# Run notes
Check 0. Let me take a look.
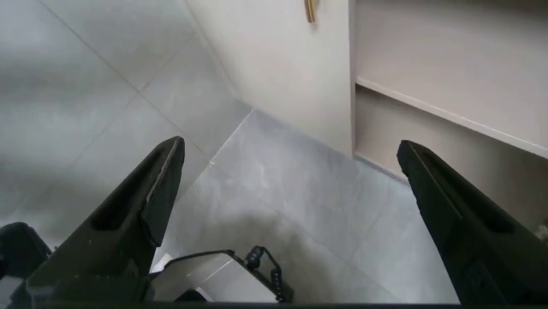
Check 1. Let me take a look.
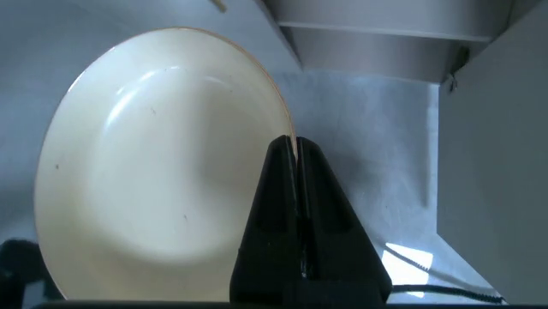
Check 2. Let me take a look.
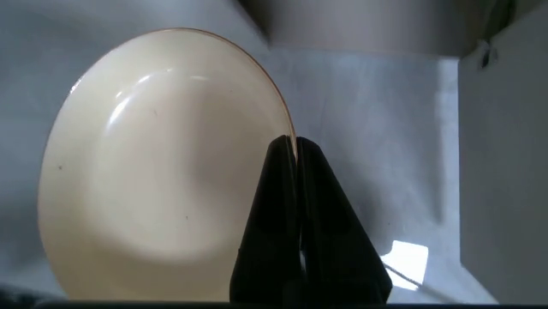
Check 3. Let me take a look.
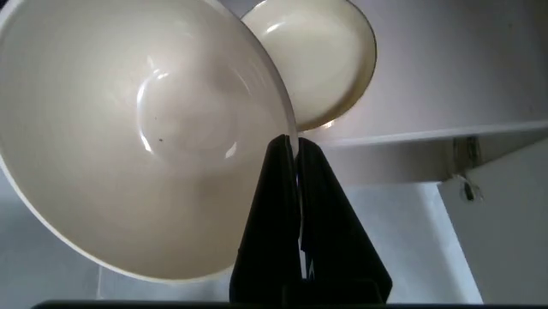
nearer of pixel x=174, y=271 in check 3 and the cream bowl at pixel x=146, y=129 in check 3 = Pixel x=174, y=271 in check 3.
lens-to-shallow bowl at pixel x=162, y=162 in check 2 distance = 17.8 cm.
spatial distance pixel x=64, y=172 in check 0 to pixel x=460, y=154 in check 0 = 89.7 cm.
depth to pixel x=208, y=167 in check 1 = 18.6 cm.
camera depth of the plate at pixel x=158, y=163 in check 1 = 19.2 cm.
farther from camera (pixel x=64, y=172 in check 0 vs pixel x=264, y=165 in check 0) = Pixel x=264, y=165 in check 0.
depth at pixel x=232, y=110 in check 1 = 17.9 cm.
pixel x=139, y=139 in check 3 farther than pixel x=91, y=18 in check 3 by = 4.7 cm.
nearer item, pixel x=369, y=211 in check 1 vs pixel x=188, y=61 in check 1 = Pixel x=188, y=61 in check 1.
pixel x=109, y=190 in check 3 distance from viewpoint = 18.2 cm.
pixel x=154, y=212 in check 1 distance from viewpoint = 18.5 cm.
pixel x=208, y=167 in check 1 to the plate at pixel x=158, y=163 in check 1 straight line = 3.6 cm.
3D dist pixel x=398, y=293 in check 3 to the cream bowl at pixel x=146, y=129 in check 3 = 54.0 cm.
